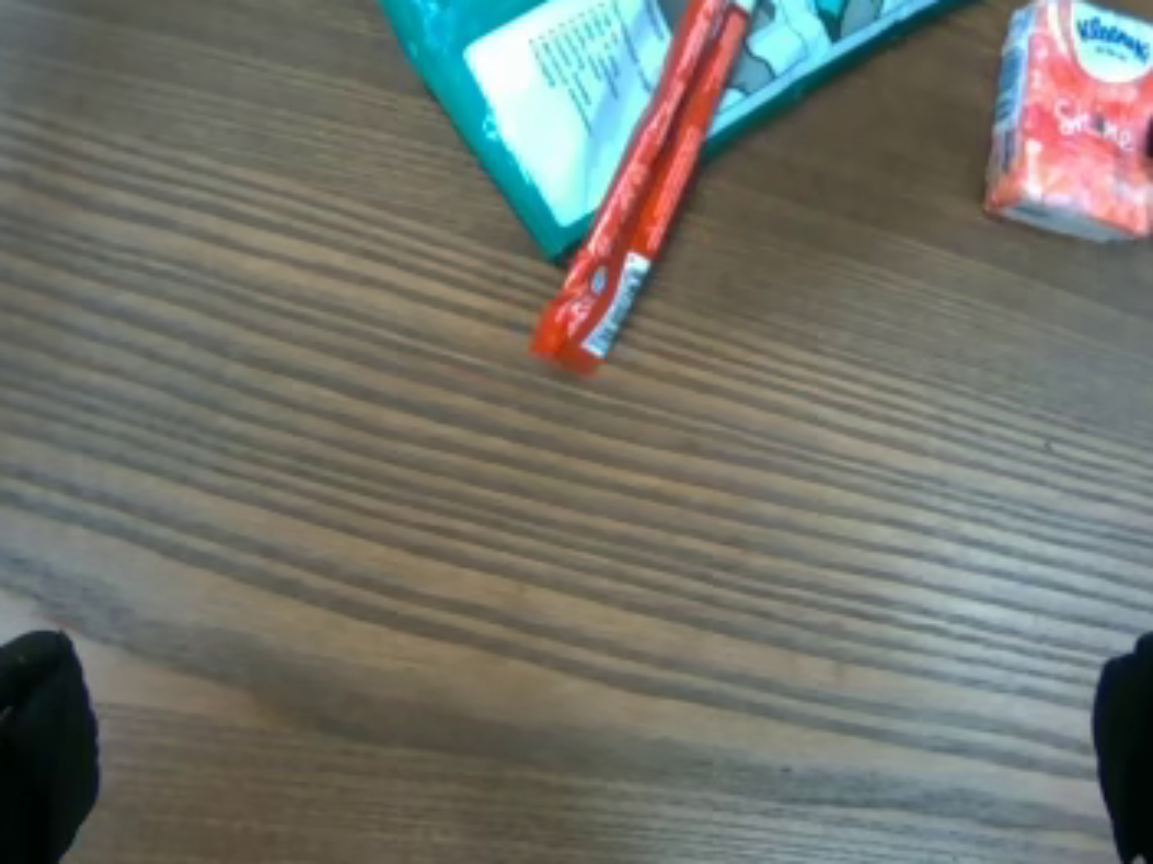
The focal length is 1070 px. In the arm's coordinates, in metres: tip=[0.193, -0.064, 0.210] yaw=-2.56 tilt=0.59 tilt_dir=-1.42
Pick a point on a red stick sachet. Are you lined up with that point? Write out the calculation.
Red stick sachet: at (658, 129)
Going straight down, the gripper lands at: (396, 481)
Error right in the picture ≈ 0.070 m
Error up in the picture ≈ 0.103 m
Picture right, in the arm's axes = (cos(yaw), sin(yaw)) = (cos(-2.56), sin(-2.56)) = (-0.836, -0.549)
Picture up, in the arm's axes = (-sin(yaw), cos(yaw)) = (0.549, -0.836)
Move = error right * picture right + error up * picture up = 0.070 * (-0.836, -0.549) + 0.103 * (0.549, -0.836) = (-0.002, -0.125) m
New position = tip + move = (0.193, -0.064) + (-0.002, -0.125) = (0.191, -0.189) m
Distance to move = sqrt((-0.002)^2 + (-0.125)^2) = 0.125 m
Lined up (within 0.02 m)? 0.125 >= 0.02, so no
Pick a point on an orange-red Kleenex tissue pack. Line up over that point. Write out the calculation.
Orange-red Kleenex tissue pack: at (1075, 116)
Going straight down, the gripper lands at: (396, 481)
Error right in the picture ≈ 0.214 m
Error up in the picture ≈ 0.119 m
Picture right, in the arm's axes = (cos(yaw), sin(yaw)) = (cos(-2.56), sin(-2.56)) = (-0.836, -0.549)
Picture up, in the arm's axes = (-sin(yaw), cos(yaw)) = (0.549, -0.836)
Move = error right * picture right + error up * picture up = 0.214 * (-0.836, -0.549) + 0.119 * (0.549, -0.836) = (-0.114, -0.217) m
New position = tip + move = (0.193, -0.064) + (-0.114, -0.217) = (0.079, -0.281) m
Distance to move = sqrt((-0.114)^2 + (-0.217)^2) = 0.245 m
Lined up before moving (within 0.02 m)? 0.245 >= 0.02, so no
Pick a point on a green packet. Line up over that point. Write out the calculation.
Green packet: at (514, 21)
Going straight down, the gripper lands at: (396, 481)
Error right in the picture ≈ 0.029 m
Error up in the picture ≈ 0.134 m
Picture right, in the arm's axes = (cos(yaw), sin(yaw)) = (cos(-2.56), sin(-2.56)) = (-0.836, -0.549)
Picture up, in the arm's axes = (-sin(yaw), cos(yaw)) = (0.549, -0.836)
Move = error right * picture right + error up * picture up = 0.029 * (-0.836, -0.549) + 0.134 * (0.549, -0.836) = (0.049, -0.128) m
New position = tip + move = (0.193, -0.064) + (0.049, -0.128) = (0.242, -0.192) m
Distance to move = sqrt(0.049^2 + (-0.128)^2) = 0.137 m
Lined up before moving (within 0.02 m)? 0.137 >= 0.02, so no
